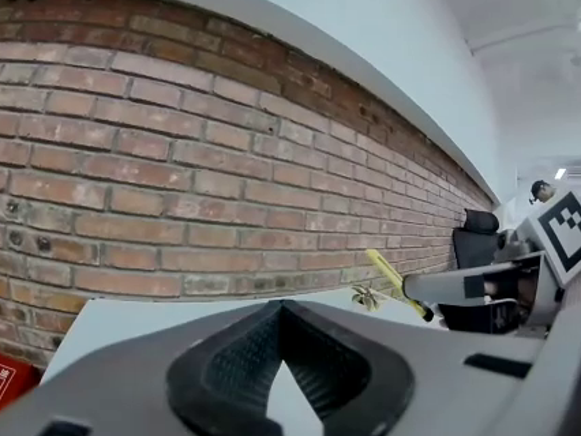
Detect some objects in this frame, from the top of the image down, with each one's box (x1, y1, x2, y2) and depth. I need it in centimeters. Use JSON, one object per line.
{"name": "small green plant", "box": [352, 285, 379, 312], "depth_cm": 42.5}
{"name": "white side table", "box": [42, 286, 446, 382], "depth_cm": 26.2}

